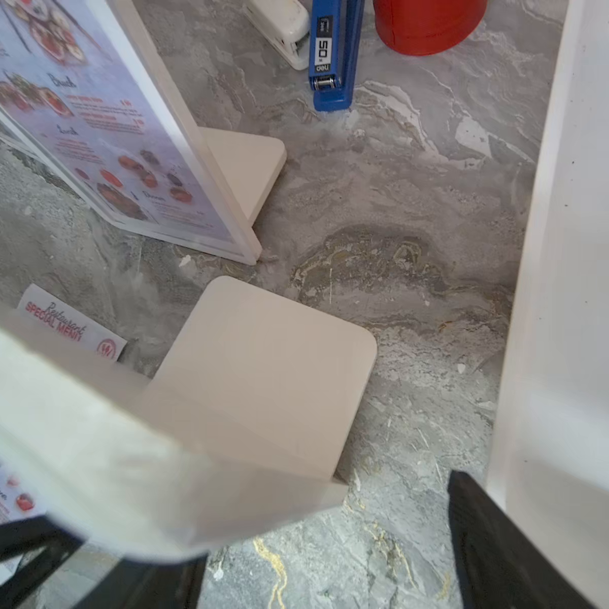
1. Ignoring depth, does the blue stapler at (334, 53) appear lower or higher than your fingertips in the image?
Higher
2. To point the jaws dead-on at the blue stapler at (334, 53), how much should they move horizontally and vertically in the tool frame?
0.002 m left, 0.130 m up
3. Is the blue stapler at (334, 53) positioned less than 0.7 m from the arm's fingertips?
Yes
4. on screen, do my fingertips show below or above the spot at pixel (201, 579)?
Above
